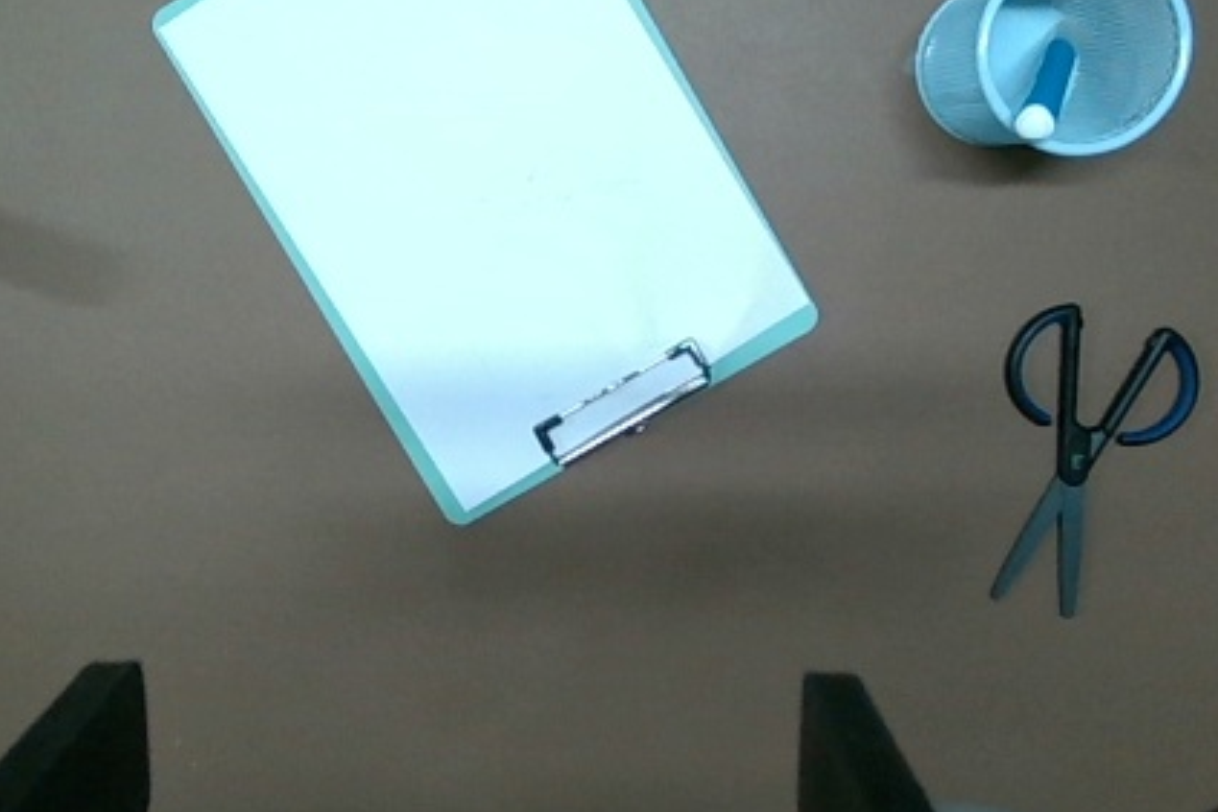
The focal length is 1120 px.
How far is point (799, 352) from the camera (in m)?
0.57
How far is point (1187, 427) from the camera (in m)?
0.57
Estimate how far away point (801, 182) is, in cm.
56.6
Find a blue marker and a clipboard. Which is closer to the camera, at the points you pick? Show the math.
Blue marker: pixel (1040, 113), depth: about 44.5 cm
Clipboard: pixel (439, 84), depth: about 56.7 cm
Compare the depths: 44.5 < 56.7
Closer: blue marker
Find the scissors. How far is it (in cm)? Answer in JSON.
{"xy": [1058, 511], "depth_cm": 57.5}
